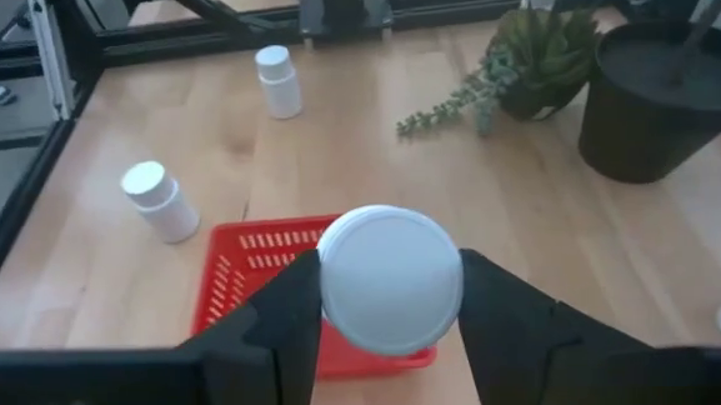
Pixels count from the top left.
I want to know how far the spot at pixel 720,303 is from the spot at pixel 476,228.
A: 14 inches
B: 4 inches
C: 2 inches
D: 7 inches
=> D
The spot at pixel 451,384 is less than 5.7 inches from camera, true?
A: Yes
B: No
=> B
Given the spot at pixel 285,140 and the spot at pixel 476,228, return the one closer to the camera.
A: the spot at pixel 285,140
B: the spot at pixel 476,228
=> B
The spot at pixel 720,303 is how far from the camera?
A: 5 inches
B: 8 inches
C: 12 inches
=> C
How far off is the spot at pixel 490,96 from whoever took this picture?
A: 6 inches
B: 10 inches
C: 16 inches
=> C
What's the range from the camera to the spot at pixel 53,259?
A: 14 inches
B: 8 inches
=> A
Say the depth of the spot at pixel 480,140.
A: 30 inches
B: 17 inches
=> B
